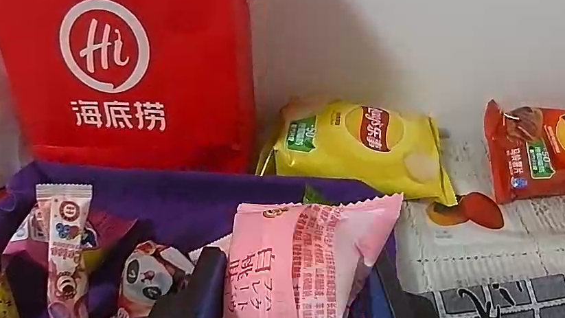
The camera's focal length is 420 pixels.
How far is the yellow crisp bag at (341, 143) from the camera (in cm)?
41.0
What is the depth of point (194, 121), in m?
0.346
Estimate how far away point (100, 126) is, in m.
0.356
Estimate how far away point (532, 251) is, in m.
0.347
